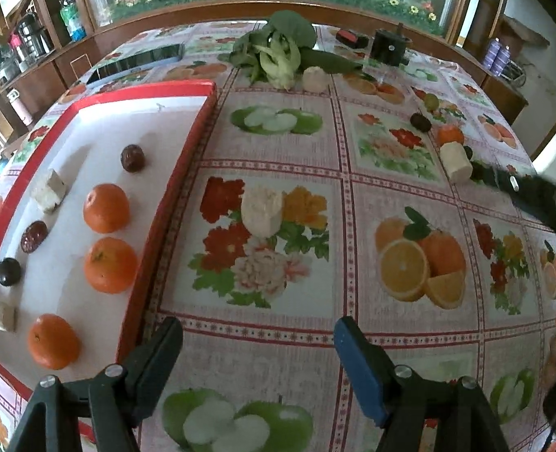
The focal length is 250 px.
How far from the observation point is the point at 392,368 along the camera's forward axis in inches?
2.80

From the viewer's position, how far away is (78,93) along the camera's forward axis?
266 mm

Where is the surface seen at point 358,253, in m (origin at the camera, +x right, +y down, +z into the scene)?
(0.053, 0.018, 0.159)

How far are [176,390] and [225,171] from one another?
0.504 feet

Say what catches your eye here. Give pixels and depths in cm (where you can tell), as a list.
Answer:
- oranges [111,264]: 11.5 cm
- red-rimmed tray [179,144]

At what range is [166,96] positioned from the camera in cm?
21.9

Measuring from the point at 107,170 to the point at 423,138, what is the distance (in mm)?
321

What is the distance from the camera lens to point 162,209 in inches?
5.29

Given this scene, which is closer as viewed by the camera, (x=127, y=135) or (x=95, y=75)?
(x=127, y=135)

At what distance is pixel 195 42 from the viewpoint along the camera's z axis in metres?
0.341

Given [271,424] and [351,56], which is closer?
[271,424]

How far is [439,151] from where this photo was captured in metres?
0.227

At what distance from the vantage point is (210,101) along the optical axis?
0.636 ft

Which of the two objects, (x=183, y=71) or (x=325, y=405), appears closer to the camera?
(x=325, y=405)

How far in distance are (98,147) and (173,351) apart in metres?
0.223

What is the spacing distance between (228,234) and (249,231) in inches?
0.58

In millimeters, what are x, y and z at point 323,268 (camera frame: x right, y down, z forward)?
(28, 26, 152)

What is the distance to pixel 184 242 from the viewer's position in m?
0.155
